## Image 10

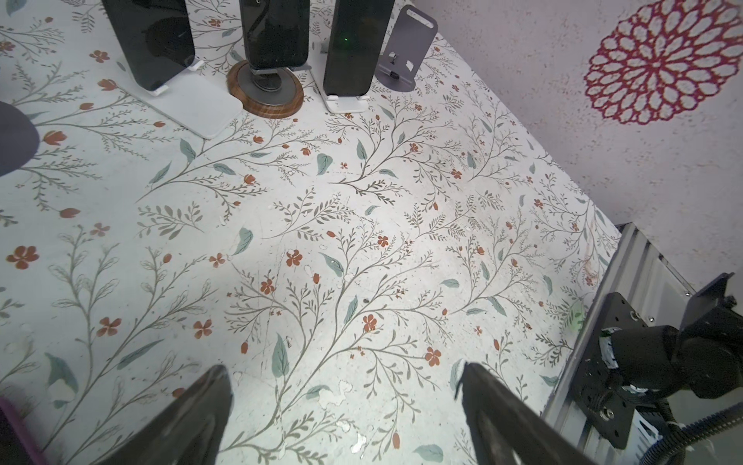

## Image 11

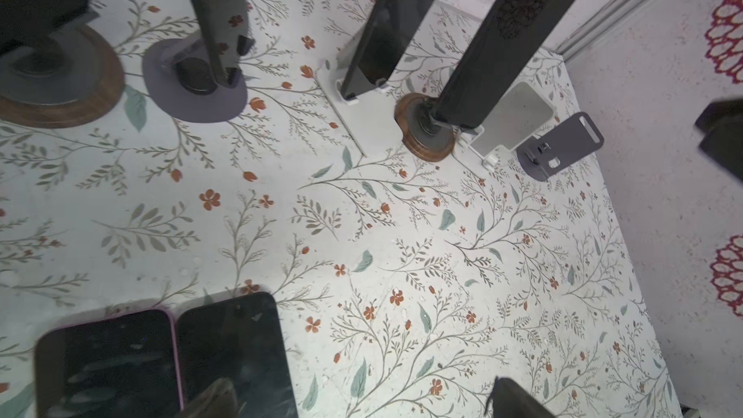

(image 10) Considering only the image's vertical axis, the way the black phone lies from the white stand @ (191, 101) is up.
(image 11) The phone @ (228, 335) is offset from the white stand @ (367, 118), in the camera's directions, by 4.2 inches to the left, 8.0 inches down and 4.3 inches back.
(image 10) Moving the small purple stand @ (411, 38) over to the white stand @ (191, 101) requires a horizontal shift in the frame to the left.
